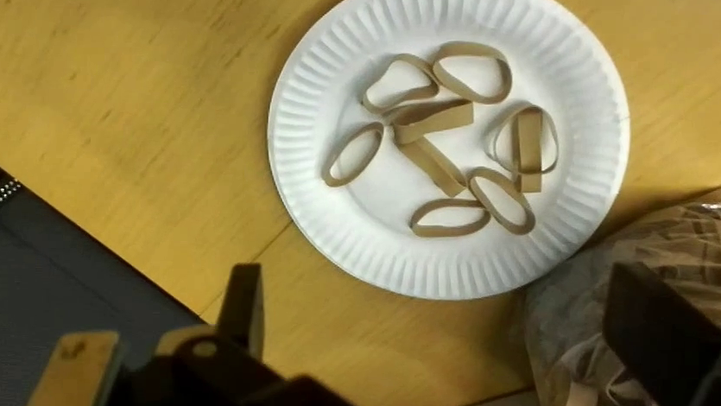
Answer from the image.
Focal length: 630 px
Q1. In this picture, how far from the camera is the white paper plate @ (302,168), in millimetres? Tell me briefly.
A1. The camera sees the white paper plate @ (302,168) at a depth of 447 mm.

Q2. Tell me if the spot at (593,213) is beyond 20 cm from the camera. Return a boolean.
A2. True

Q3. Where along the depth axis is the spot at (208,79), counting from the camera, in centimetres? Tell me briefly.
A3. The spot at (208,79) lies at roughly 43.1 cm from the camera.

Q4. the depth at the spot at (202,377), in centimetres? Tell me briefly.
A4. From the viewpoint of this photo, the spot at (202,377) is 10.2 cm away.

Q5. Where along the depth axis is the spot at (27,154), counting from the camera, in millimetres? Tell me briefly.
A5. The z-distance from the camera to the spot at (27,154) is 483 mm.

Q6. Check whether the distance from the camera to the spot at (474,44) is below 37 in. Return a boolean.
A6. True

